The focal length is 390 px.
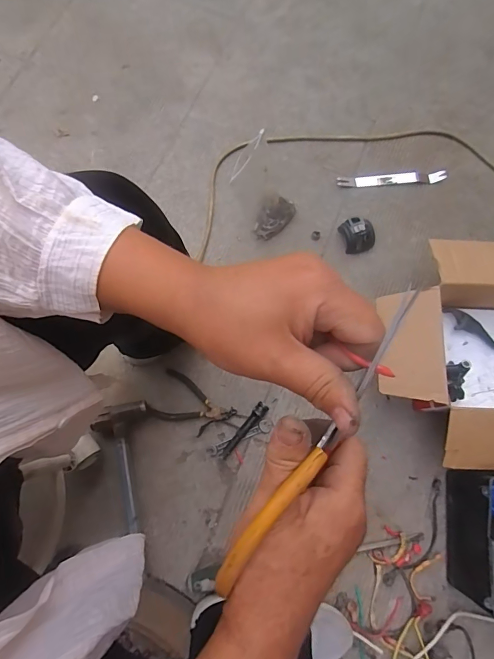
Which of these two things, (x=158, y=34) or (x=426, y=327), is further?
(x=158, y=34)

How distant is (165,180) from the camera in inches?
35.96

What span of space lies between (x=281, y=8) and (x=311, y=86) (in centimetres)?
31.1

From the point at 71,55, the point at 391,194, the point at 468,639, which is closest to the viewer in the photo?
the point at 468,639

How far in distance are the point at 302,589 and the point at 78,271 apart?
21.3 centimetres

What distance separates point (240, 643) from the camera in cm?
20.0

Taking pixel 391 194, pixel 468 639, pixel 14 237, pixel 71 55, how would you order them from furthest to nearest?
pixel 71 55 → pixel 391 194 → pixel 468 639 → pixel 14 237

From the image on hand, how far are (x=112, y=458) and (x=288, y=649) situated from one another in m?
0.57

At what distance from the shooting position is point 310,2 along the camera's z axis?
1073 mm

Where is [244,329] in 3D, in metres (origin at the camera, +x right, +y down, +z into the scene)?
(-0.001, 0.000, 0.205)

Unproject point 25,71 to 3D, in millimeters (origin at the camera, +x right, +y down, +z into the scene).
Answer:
(-584, -679, 1029)

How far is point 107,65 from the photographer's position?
3.345 feet

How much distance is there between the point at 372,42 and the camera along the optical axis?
1.02 meters

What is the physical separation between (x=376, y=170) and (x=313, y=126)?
0.639ft

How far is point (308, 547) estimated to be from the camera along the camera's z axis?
205 mm

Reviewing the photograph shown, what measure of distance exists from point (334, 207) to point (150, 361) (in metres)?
0.52

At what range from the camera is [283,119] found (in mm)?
965

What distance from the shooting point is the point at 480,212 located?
0.90 m

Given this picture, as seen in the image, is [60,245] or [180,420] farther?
[180,420]

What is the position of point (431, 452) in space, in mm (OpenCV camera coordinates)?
(355, 236, 752)

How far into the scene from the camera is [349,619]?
672mm

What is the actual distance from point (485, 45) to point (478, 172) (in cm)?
39.0
